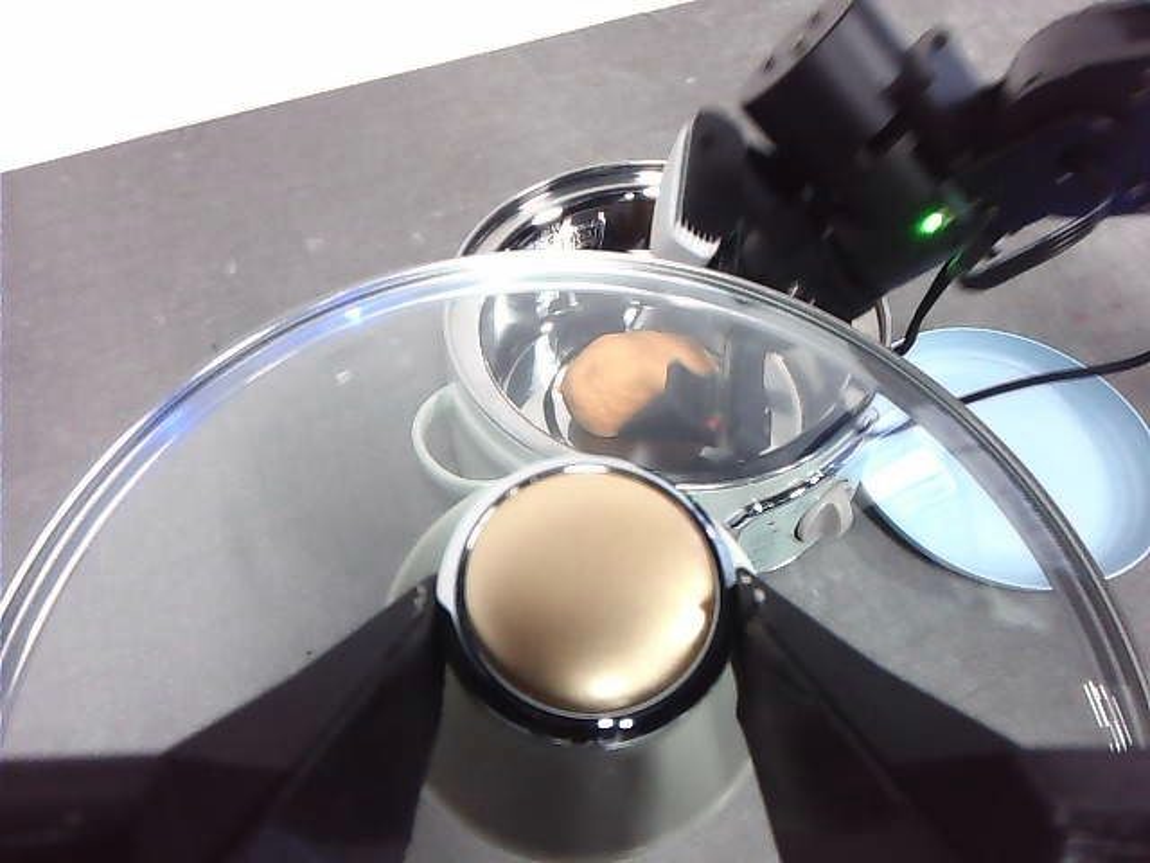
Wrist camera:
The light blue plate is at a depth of 0.551 m.
